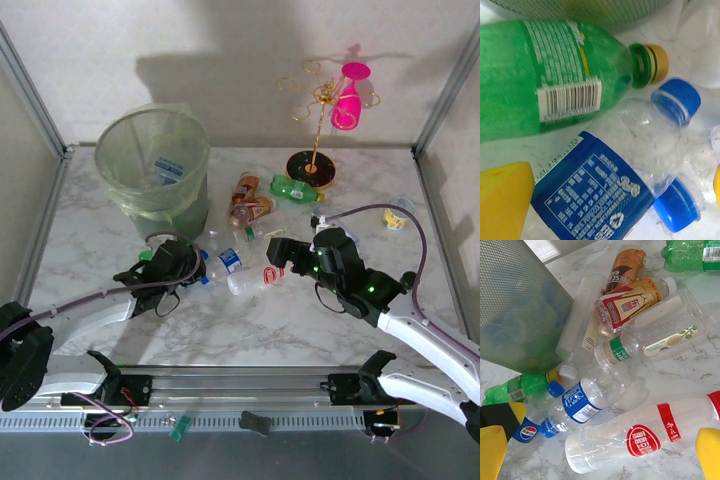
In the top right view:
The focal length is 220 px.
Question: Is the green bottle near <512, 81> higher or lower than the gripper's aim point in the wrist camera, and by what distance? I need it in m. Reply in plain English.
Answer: Around 0.039 m up, I think.

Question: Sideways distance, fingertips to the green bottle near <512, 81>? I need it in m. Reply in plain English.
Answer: My estimate is 0.046 m to the left.

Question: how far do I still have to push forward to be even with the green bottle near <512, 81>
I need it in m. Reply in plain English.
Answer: It's 0.013 m.

